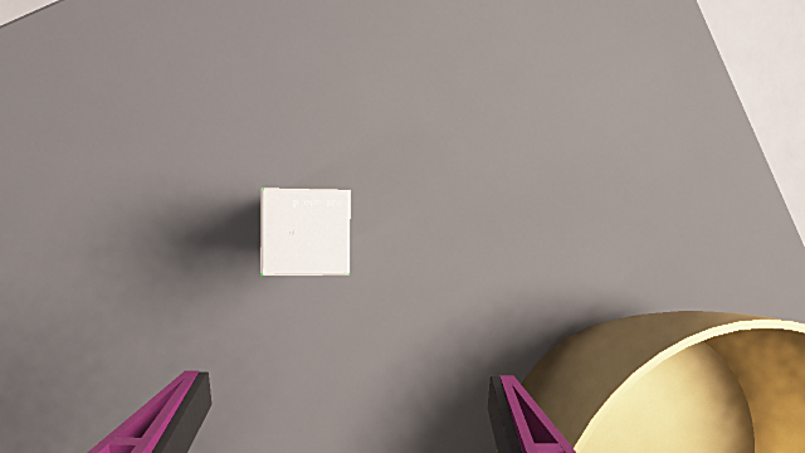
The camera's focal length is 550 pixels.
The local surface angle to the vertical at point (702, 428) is 90°.
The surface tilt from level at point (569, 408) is 85°.
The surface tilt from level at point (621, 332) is 81°.
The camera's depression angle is 78°.
